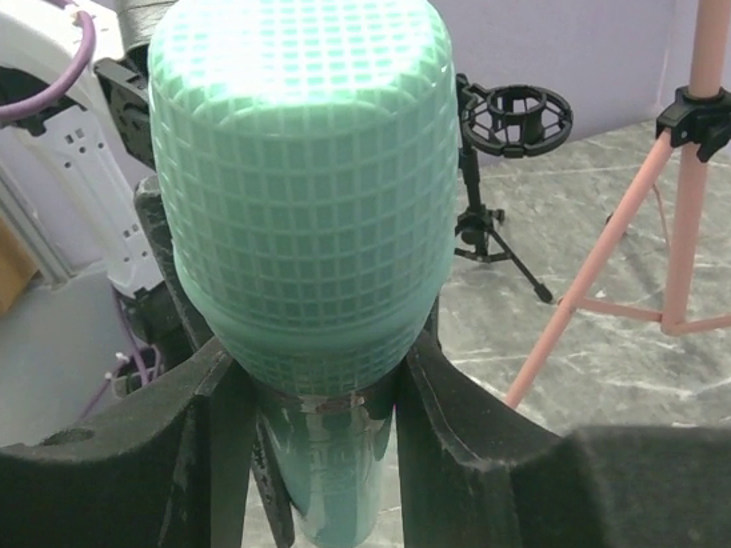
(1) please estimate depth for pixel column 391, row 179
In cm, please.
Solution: Somewhere near 7 cm.
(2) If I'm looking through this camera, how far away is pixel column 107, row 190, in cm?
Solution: Around 53 cm.
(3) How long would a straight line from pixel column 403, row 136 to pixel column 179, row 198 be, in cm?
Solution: They're about 3 cm apart.
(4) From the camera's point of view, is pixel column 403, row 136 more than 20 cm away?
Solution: no
